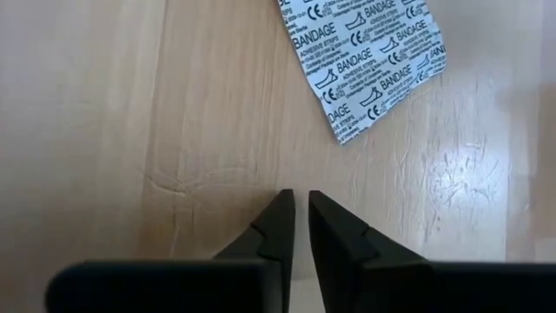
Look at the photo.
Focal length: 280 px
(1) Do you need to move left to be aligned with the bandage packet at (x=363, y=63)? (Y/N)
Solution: N.
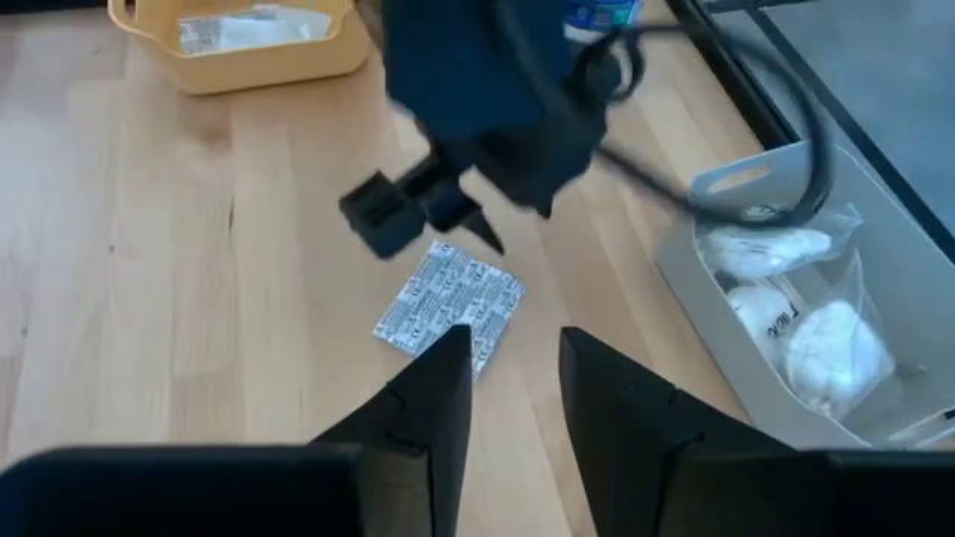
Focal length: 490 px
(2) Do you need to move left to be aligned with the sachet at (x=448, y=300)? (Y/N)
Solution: Y.
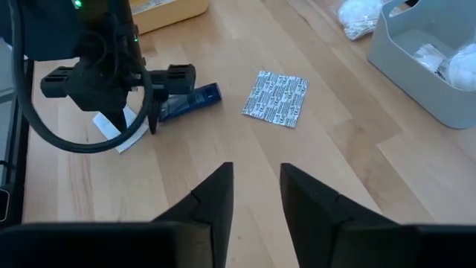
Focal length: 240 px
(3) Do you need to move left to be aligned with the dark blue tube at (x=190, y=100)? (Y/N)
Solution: Y.
